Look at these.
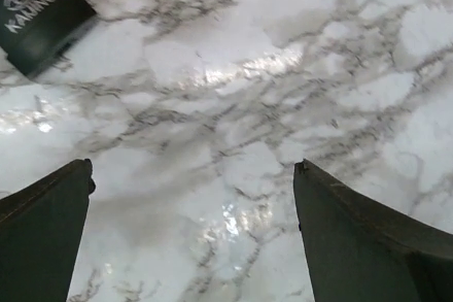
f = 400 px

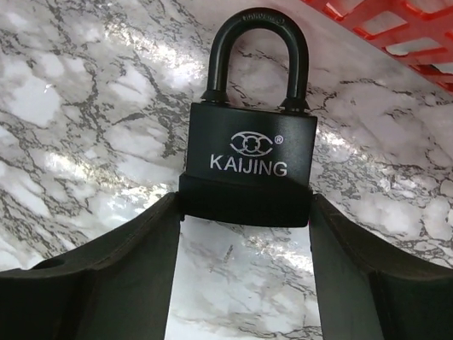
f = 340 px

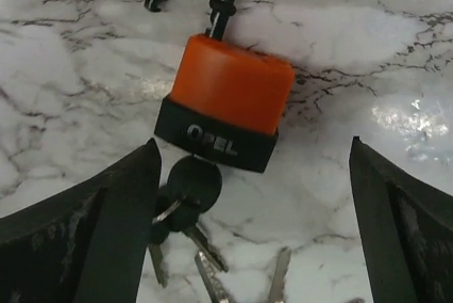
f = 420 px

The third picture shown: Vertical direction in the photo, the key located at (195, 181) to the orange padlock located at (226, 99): up.
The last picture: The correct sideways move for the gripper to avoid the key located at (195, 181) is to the right.
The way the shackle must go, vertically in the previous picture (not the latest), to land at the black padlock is down.
